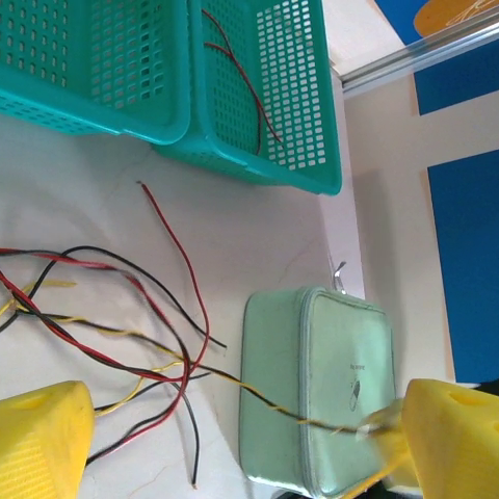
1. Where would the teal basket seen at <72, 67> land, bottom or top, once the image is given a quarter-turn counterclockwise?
bottom
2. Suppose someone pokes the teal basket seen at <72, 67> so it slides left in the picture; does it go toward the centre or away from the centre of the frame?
away from the centre
